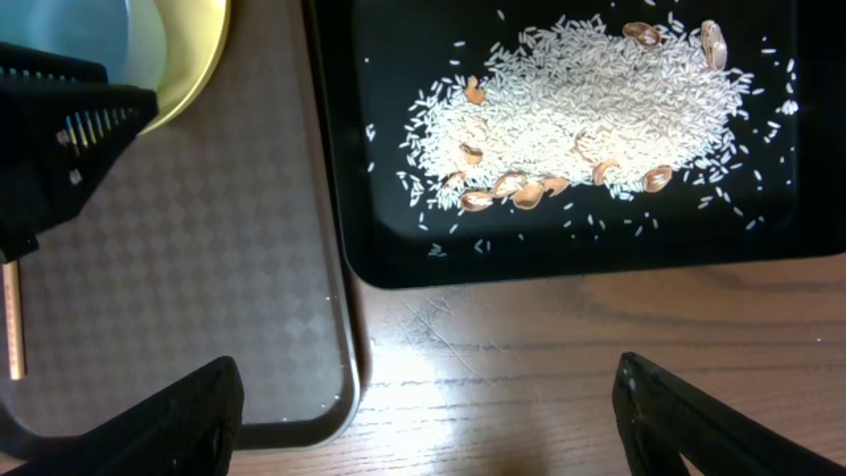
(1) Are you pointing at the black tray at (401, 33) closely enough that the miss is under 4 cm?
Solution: no
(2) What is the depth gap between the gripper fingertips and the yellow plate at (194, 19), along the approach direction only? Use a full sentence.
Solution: Depth-wise, along the approach, the yellow plate at (194, 19) lies in front of the fingers by 22.6 cm.
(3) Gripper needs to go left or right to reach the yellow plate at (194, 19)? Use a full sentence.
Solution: To line up with the yellow plate at (194, 19), the gripper must shift left.
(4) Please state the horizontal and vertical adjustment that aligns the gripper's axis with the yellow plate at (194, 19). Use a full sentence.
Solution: The in-plane displacement from the gripper axis to the yellow plate at (194, 19) amounts to 14.2 cm left and 8.4 cm up.
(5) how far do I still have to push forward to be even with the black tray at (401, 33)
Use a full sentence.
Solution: The axial distance from the jaws to the black tray at (401, 33) is 21.7 cm.
